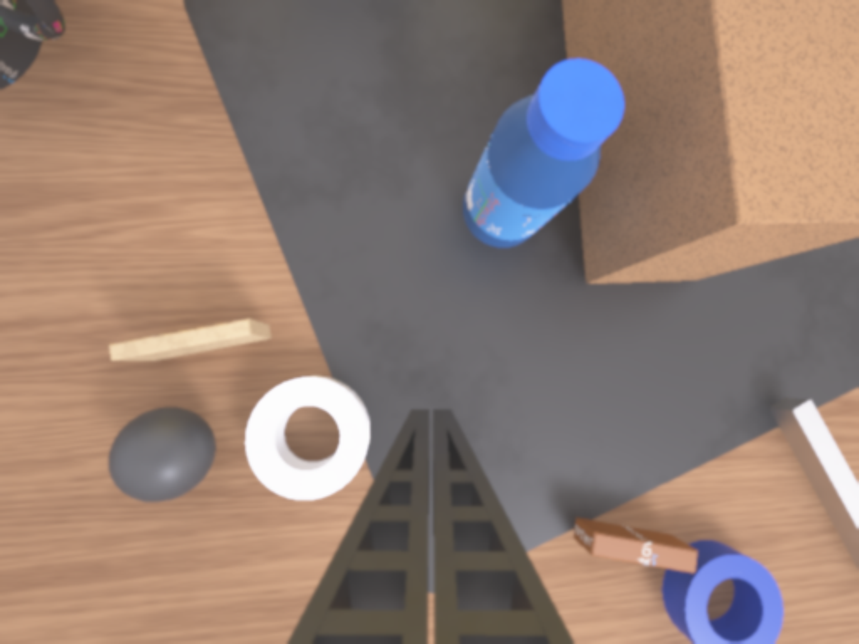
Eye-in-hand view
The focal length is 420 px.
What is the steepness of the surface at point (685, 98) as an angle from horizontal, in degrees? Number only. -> 90
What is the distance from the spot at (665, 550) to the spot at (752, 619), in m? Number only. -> 0.068
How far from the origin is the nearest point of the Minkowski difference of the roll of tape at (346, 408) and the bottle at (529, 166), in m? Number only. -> 0.111
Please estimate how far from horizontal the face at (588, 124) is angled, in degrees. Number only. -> 0
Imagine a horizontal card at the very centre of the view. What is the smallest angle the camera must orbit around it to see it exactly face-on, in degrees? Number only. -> 8
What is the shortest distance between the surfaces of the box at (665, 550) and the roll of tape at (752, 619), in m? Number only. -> 0.005
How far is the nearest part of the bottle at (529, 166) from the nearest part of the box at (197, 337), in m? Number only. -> 0.124
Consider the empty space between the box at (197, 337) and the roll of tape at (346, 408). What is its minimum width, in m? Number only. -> 0.026
